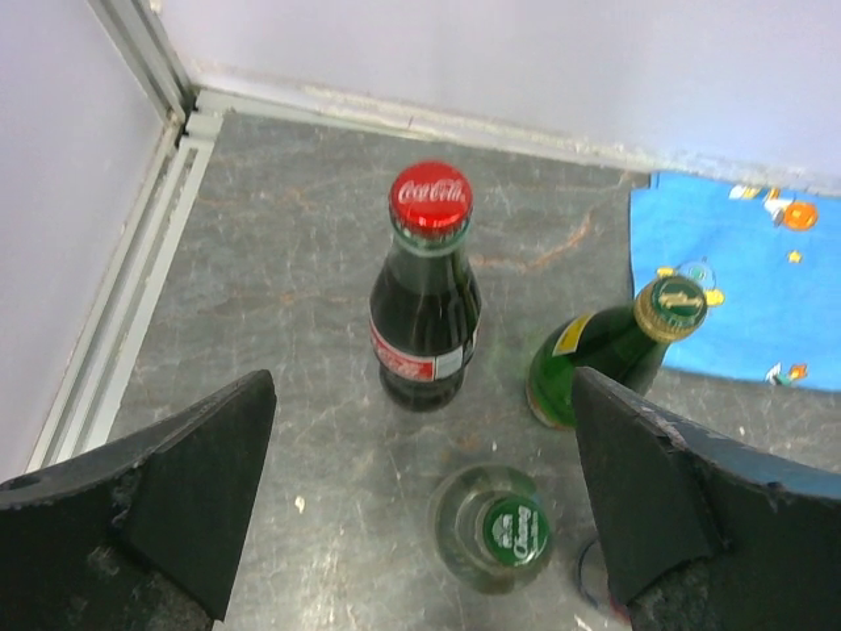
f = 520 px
<question>What is the lateral distance, with direction, from the gripper tips to the green bottle at x=623, y=341?</question>
<answer>9.9 cm to the right</answer>
<question>tool tip to the red cap at x=430, y=197, distance please</question>
<answer>5.8 cm</answer>
<question>How far should the end effector advance along its axis to be level with the cola bottle at x=425, y=296?</question>
<answer>5.8 cm</answer>
<question>what depth is the green bottle at x=623, y=341 at</question>
<answer>25.2 cm</answer>
<question>Is the gripper's aim off the cola bottle at x=425, y=296 by no more than 1.3 cm?</question>
<answer>no</answer>
